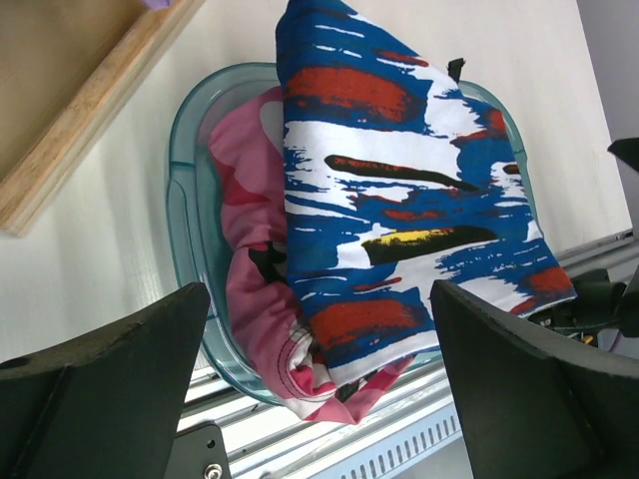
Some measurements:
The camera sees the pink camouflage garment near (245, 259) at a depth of 29 cm.
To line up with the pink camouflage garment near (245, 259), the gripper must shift left.
